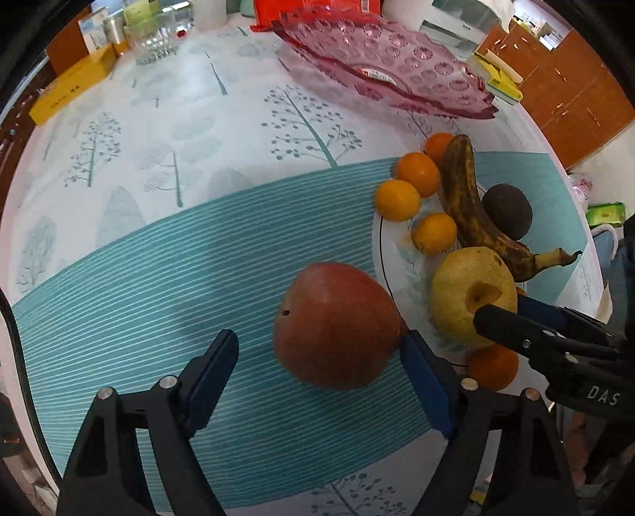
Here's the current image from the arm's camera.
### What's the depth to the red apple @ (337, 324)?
97mm

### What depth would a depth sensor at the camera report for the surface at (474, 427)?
48mm

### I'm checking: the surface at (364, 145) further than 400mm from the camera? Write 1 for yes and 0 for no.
0

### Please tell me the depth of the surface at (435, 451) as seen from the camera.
146mm

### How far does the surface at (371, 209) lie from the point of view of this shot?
186mm

